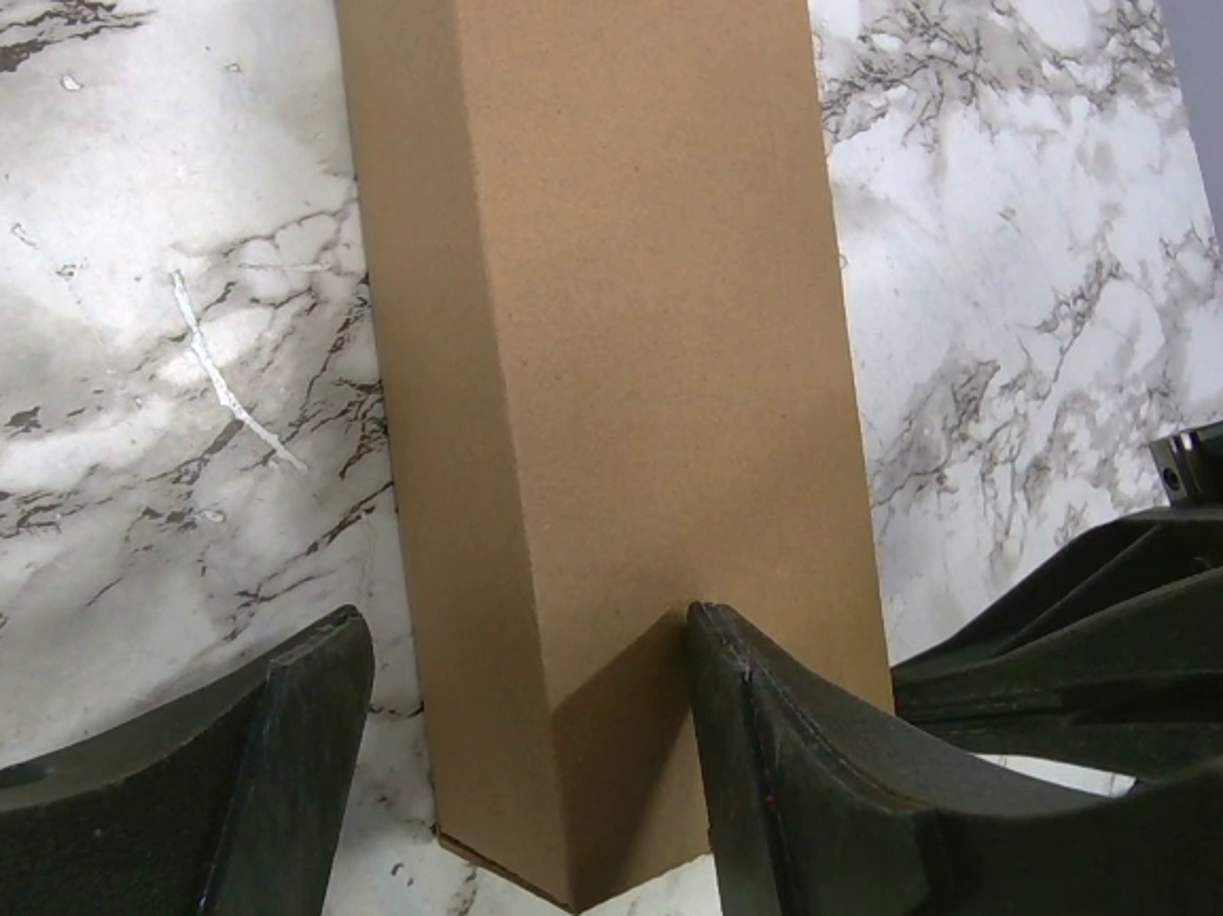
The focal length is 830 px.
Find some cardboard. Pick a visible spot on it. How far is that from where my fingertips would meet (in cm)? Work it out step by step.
Where the fingertips would meet: pixel (527, 623), depth ≈ 14.9 cm
Cardboard: pixel (598, 206), depth ≈ 14.4 cm
Forward = object depth - fingertip depth = 14.4 - 14.9 = -0.5 cm
Right of the fingertips ≈ 1.3 cm
Down from the fingertips ≈ -7.3 cm
Straight-line distance = √(forward² + right² + down²) = √((-0.5)² + 1.3² + (-7.3)²) = 7.4 cm
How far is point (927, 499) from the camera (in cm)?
29.1
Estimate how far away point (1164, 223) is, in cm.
44.7
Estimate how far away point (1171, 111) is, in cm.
46.3
